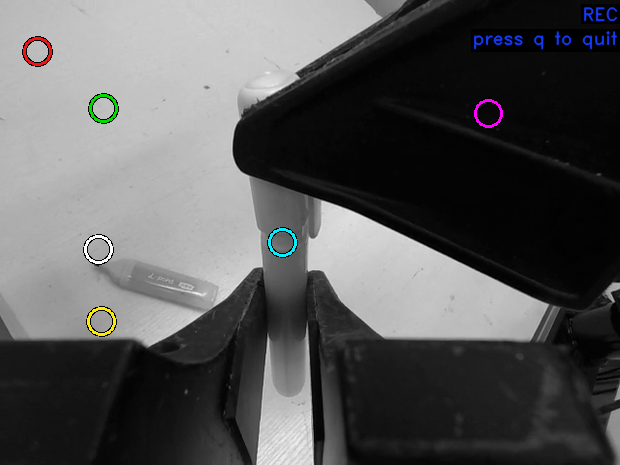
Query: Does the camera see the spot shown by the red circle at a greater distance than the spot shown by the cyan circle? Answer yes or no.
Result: Yes.
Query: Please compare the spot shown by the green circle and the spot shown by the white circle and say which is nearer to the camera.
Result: The spot shown by the white circle.
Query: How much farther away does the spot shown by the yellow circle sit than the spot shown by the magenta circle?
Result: 0.234 meters.
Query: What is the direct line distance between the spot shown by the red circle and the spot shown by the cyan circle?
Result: 0.427 meters.
